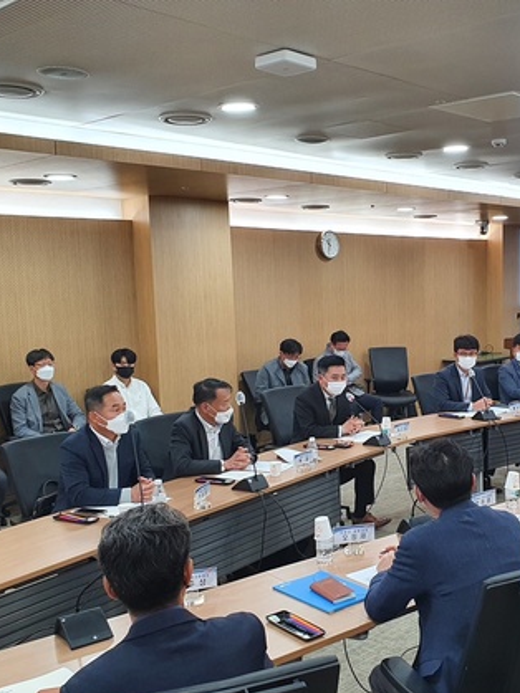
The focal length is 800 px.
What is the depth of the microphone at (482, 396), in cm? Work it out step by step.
Edge pixels: (481, 369), (479, 418)
Real size across the line of sight ~ 36.2 cm
Apparent size = sqrt((481 - 479)**2 + (418 - 369)**2) = 49 px
Distance = focal length * real size / apparent size = 800 * 36.2 / 49 = 591.0 cm
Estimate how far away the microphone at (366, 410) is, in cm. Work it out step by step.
Edge pixels: (346, 390), (390, 442)
Real size across the line of sight ~ 43.3 cm
Apparent size = sqrt((390 - 346)**2 + (442 - 390)**2) = 68 px
Distance = focal length * real size / apparent size = 800 * 43.3 / 68 = 509.4 cm
